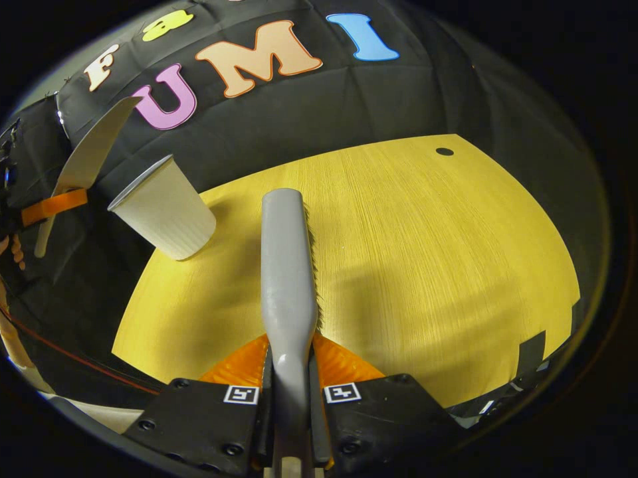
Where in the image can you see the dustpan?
(88,153)

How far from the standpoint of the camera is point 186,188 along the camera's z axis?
32.2 centimetres

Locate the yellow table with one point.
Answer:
(407, 265)

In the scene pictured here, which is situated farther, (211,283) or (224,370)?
(211,283)

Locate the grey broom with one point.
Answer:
[288,265]

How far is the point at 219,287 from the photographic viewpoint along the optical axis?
0.941ft

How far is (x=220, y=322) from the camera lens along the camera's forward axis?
242 mm

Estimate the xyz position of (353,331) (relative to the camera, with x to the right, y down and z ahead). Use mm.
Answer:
(38, 107, 202)

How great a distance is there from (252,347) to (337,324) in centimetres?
12.2

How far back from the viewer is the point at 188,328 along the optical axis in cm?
24.2

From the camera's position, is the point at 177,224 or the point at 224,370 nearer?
the point at 224,370

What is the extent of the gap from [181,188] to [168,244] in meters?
0.12

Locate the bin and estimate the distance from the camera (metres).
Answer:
(164, 209), 0.285 metres

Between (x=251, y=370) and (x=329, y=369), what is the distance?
0.131ft

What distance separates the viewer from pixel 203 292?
0.29 metres

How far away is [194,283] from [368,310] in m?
0.28

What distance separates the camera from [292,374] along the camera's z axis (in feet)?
0.31

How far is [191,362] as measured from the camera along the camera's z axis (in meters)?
0.20

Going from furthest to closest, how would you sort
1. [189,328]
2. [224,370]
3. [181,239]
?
[181,239] > [189,328] > [224,370]

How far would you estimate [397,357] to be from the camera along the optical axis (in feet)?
0.55

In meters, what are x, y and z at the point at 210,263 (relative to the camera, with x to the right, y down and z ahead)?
(-0.185, 0.047, 0.334)
